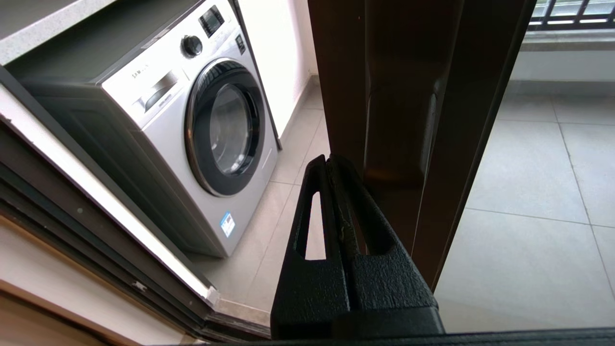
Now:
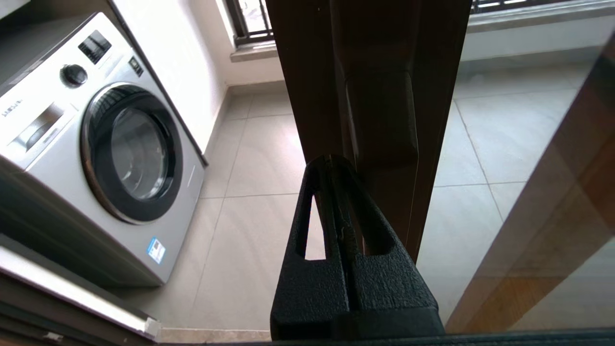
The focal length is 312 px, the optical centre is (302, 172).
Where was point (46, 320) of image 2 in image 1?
[136, 269]
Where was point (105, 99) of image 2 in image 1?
[211, 72]
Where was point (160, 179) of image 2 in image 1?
[242, 157]
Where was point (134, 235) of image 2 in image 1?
[212, 206]
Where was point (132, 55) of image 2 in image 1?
[239, 32]
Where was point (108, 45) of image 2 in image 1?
[222, 20]
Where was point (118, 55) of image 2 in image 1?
[228, 30]
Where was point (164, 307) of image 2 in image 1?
[225, 279]
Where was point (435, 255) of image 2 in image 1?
[514, 291]
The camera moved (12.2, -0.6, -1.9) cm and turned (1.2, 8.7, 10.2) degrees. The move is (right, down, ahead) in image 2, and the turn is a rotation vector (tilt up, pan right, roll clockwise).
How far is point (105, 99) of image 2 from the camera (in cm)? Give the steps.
In image 1: (211, 72)
Lens distortion: small
Without the rotation = (211, 72) rotated by (-1.2, -8.7, -10.2) degrees = (141, 96)
Disparity in x = 141 - 105 = 36 px
Pixels from centre = 141 - 302 = -161 px
Depth = (focal length * move right - pixels from centre * move ahead) / disparity = (312 * 12.2 - (-161) * (-1.9)) / 36 = (3806.4 - 305.9) / 36 = 3500.5 / 36 = 97.2 cm
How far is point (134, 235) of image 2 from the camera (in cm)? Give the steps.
In image 1: (212, 206)
Lens distortion: small
Without the rotation = (212, 206) rotated by (-1.2, -8.7, -10.2) degrees = (166, 235)
Disparity in x = 166 - 134 = 32 px
Pixels from centre = 166 - 302 = -136 px
Depth = (focal length * move right - pixels from centre * move ahead) / disparity = (312 * 12.2 - (-136) * (-1.9)) / 32 = (3806.4 - 258.4) / 32 = 3548 / 32 = 110.9 cm
